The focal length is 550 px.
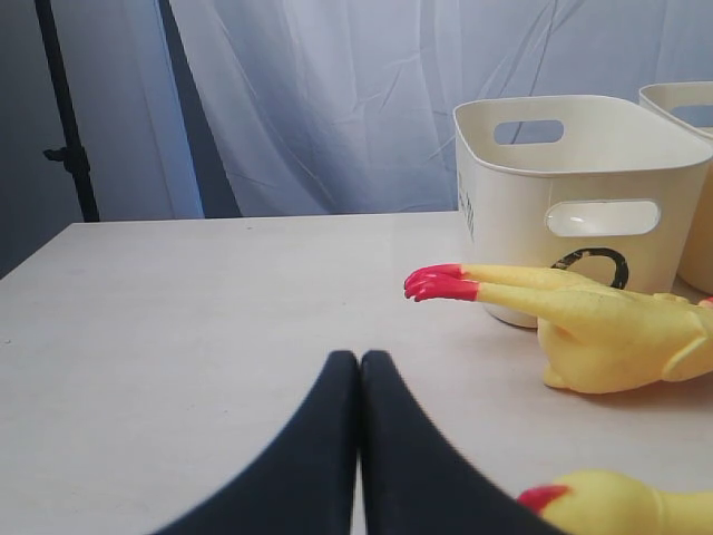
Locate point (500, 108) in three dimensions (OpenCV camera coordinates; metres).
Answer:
(0.162, -0.148, 0.610)

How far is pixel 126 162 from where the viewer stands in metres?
1.075

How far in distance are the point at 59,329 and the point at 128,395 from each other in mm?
139

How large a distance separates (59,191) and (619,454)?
95.6cm

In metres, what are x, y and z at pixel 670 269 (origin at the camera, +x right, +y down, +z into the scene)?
(0.247, 0.021, 0.434)

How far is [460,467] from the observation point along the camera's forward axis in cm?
7.4

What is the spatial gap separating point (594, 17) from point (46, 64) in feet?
2.431

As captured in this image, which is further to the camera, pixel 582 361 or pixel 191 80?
pixel 191 80

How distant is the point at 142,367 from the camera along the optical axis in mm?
461

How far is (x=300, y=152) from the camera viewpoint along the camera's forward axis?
0.911 metres

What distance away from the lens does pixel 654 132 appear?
0.500 meters

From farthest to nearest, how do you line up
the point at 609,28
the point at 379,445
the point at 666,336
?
the point at 609,28, the point at 666,336, the point at 379,445

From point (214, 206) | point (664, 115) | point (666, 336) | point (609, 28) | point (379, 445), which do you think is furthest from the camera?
point (214, 206)

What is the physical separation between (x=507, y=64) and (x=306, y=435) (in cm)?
77.5

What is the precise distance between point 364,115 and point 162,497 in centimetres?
62.4

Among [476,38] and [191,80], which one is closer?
[476,38]

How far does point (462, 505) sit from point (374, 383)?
36mm

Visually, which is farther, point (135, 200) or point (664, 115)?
point (135, 200)

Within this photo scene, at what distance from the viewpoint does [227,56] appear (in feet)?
2.819

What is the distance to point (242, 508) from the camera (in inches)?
2.46

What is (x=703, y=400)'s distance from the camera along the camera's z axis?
387 millimetres

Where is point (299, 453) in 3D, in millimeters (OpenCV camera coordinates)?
(-8, 29, 77)

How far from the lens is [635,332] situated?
35.1 centimetres
